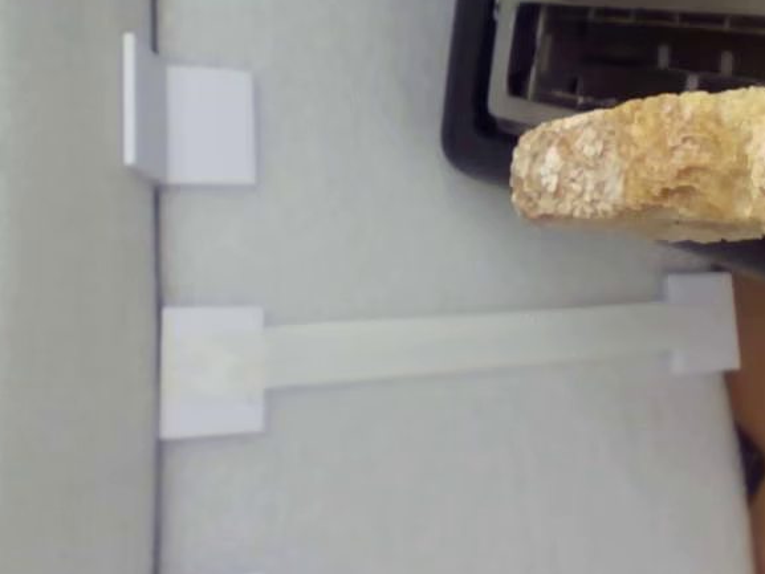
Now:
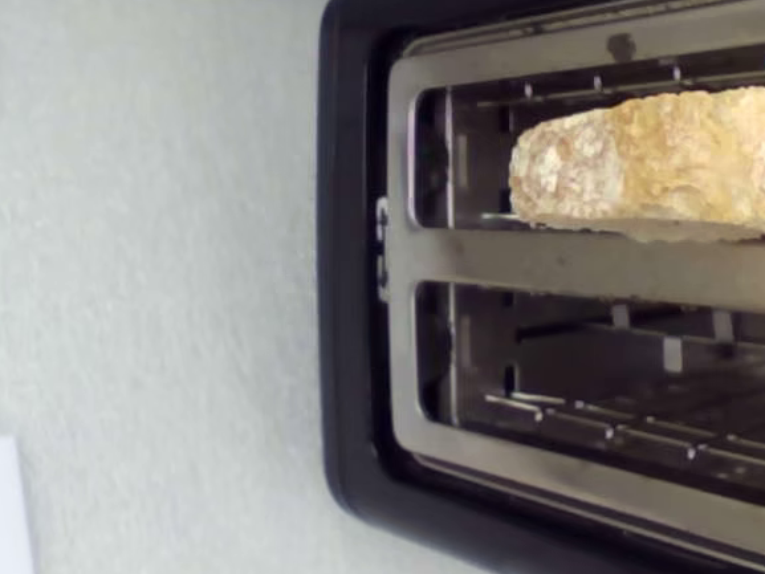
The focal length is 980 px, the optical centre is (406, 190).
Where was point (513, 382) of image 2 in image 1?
[576, 87]
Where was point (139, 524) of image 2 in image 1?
[321, 147]
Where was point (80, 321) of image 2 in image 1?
[298, 12]
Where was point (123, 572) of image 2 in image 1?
[307, 172]
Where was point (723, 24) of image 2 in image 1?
out of view
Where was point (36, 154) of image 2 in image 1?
out of view
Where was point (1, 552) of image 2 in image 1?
[238, 137]
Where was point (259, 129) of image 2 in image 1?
out of view
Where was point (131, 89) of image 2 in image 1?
out of view
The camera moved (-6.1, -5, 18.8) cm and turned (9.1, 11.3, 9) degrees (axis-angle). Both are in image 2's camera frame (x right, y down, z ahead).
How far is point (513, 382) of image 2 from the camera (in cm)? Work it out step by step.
Same point in image 1: (576, 87)
Lens distortion: small
With the camera's turn undone = (576, 87) rotated by (-9.1, -11.3, -9) degrees = (375, 233)
Disparity in y = 233 - 382 = -149 px
Pixels from centre = 233 - 190 = 43 px
Depth = (focal length * move down - pixels from centre * move ahead) / disparity = (980 * (-5) - 43 * 18.8) / (-149) = (-4900 - 808.4) / (-149) = -5708.4 / (-149) = 38.3 cm
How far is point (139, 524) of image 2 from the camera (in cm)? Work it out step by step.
Same point in image 1: (321, 147)
Lens distortion: small
With the camera's turn undone = (321, 147) rotated by (-9.1, -11.3, -9) degrees = (126, 335)
Disparity in y = 335 - 524 = -189 px
Pixels from centre = 335 - 190 = 145 px
Depth = (focal length * move down - pixels from centre * move ahead) / disparity = (980 * (-5) - 145 * 18.8) / (-189) = (-4900 - 2726) / (-189) = -7626 / (-189) = 40.3 cm
